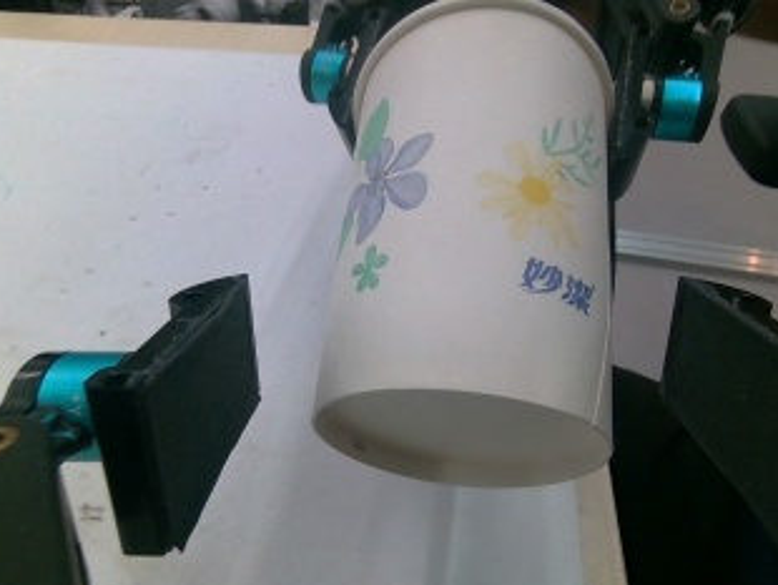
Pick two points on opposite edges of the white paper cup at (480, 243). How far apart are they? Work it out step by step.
Physical size: about 4.4 cm
Opposite edges: (345, 241), (608, 245)
Apparent size = sqrt((608 - 345)^2 + (245 - 241)^2) = 263 px
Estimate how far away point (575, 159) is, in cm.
9.0
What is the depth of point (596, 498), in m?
0.190
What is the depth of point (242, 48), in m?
0.461
